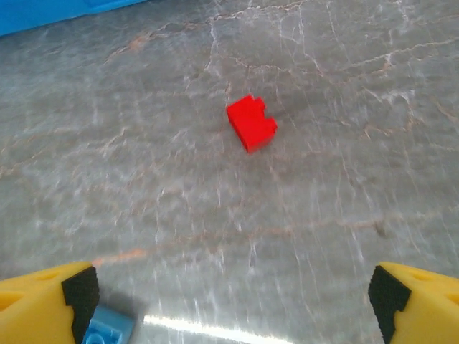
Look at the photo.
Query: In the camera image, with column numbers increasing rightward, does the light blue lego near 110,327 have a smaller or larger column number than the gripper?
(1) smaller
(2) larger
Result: (1)
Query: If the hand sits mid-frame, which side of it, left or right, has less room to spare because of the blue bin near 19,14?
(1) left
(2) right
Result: (1)
